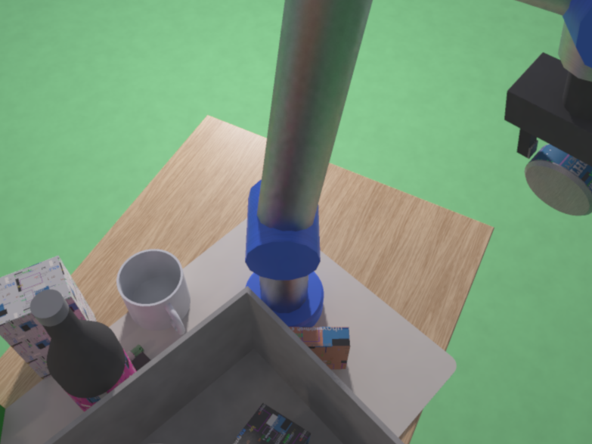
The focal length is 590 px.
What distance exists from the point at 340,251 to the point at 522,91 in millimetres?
445

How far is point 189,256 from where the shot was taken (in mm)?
931

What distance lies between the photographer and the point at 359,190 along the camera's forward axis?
39.80 inches

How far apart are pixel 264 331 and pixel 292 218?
176 millimetres

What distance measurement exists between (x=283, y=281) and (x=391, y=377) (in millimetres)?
211

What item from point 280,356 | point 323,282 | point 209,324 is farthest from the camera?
point 323,282

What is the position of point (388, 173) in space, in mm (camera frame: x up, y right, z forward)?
(168, 320, 2043)

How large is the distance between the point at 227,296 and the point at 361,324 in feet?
0.667

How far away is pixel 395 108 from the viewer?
2.228m

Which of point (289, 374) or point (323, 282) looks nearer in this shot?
point (289, 374)

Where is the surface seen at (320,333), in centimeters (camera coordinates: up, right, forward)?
(-14.6, 3.2, 76.8)

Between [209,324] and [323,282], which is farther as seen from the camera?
[323,282]

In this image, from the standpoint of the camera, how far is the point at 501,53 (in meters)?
2.419

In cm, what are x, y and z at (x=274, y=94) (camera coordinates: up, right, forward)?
(11.5, -2.0, 53.4)

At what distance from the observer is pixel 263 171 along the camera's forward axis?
2.045 feet

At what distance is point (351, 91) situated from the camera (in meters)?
2.282

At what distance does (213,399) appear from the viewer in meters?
0.793

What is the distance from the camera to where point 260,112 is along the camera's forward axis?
7.254 ft

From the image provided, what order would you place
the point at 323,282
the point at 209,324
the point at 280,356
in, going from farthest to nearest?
the point at 323,282, the point at 280,356, the point at 209,324

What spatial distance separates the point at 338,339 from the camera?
2.503ft

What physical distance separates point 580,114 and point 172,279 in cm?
60.9

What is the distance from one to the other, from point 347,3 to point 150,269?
0.568 m
